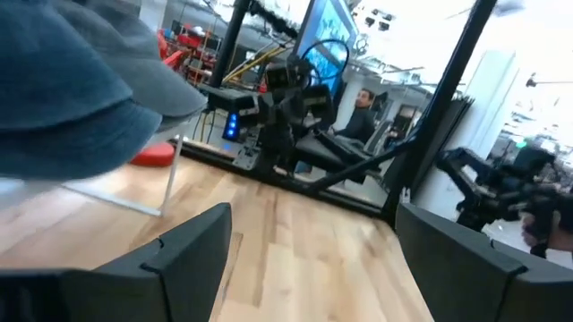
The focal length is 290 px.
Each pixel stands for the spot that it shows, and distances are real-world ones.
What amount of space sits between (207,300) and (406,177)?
0.765m

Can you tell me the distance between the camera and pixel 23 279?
35mm

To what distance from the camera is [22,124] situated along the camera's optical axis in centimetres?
16.2

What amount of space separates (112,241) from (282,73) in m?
0.373

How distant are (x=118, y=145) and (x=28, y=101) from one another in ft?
0.172

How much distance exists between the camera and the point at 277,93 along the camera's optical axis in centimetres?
52.9

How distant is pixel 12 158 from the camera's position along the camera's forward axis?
16.4 centimetres

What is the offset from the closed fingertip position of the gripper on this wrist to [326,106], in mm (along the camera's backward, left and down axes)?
(-476, -65, -134)

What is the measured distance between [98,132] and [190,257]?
164mm

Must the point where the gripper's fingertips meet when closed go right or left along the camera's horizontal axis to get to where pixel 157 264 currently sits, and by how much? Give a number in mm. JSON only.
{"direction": "left", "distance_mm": 38}

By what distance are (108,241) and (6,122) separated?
0.711 feet

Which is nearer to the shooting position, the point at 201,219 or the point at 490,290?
the point at 490,290

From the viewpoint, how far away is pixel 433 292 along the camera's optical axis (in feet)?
0.274

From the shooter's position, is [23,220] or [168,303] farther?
[23,220]

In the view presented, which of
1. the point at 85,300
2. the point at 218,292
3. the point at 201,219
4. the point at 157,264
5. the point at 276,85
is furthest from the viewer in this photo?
the point at 276,85

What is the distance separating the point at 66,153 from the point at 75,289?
0.182 meters

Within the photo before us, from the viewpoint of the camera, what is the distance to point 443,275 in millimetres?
79

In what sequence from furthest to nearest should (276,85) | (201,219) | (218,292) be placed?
1. (276,85)
2. (218,292)
3. (201,219)

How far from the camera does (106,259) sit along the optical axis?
30.8 centimetres

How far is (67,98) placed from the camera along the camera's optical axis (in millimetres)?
179

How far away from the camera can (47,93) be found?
6.81 inches

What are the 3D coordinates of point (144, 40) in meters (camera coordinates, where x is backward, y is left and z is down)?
(-0.304, 0.153, -0.131)

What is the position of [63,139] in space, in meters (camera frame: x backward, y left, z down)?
(-0.180, 0.142, -0.016)

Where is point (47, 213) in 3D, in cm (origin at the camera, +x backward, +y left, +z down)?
(-34.4, 29.0, 5.9)

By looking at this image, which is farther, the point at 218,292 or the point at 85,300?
the point at 218,292

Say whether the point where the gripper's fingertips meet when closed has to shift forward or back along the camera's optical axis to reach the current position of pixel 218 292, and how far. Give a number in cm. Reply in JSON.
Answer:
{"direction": "forward", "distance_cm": 20.8}

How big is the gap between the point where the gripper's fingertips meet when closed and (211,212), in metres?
0.038
